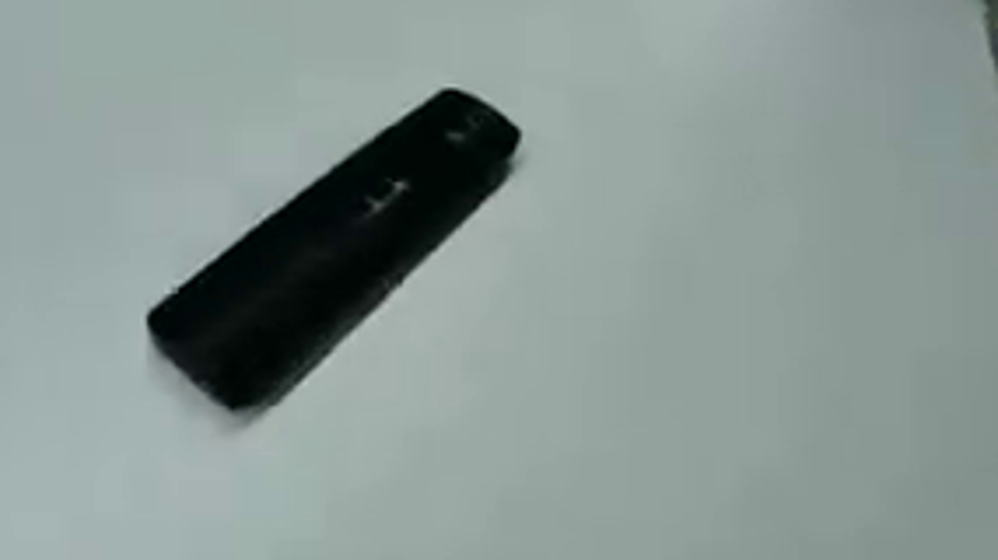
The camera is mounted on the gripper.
The real-world width of the black remote seen at x=327, y=253 is close to 40mm.
